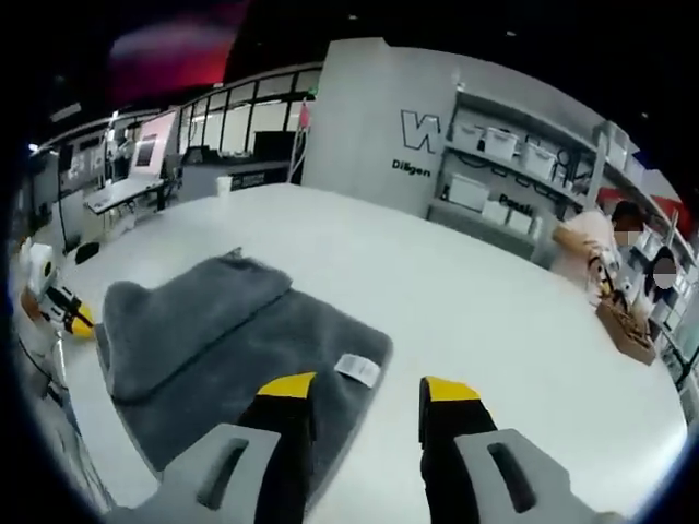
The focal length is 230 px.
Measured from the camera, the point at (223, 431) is 5.1 cm away.
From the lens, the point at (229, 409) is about 10.5 cm away.
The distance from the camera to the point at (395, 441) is 11.4 cm.
